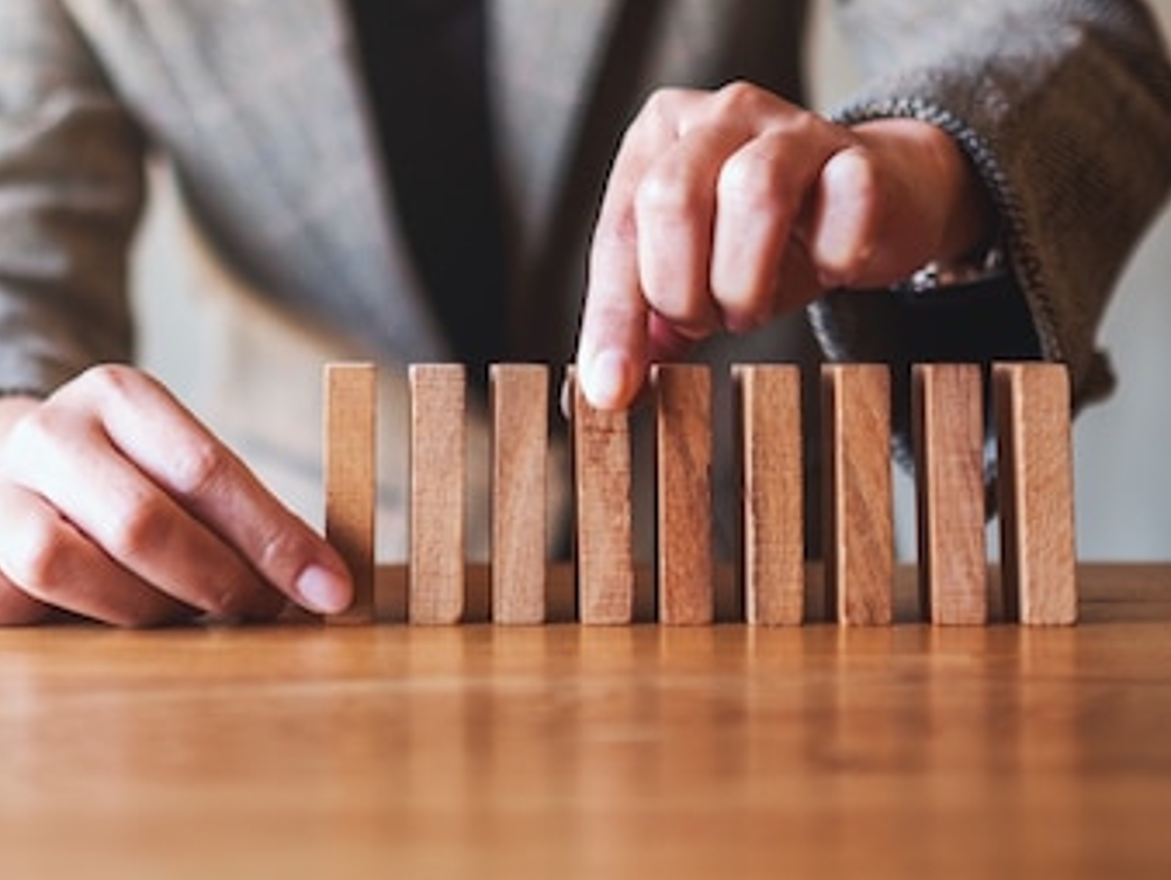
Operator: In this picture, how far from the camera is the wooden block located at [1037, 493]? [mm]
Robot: Around 728 mm
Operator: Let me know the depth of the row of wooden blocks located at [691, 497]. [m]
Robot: Around 0.735 m
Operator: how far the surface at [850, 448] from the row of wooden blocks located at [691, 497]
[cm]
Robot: Around 4.9 cm
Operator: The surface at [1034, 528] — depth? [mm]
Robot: Around 729 mm
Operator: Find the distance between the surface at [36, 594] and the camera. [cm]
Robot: Around 73.8 cm
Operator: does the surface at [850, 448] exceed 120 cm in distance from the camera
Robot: Nope
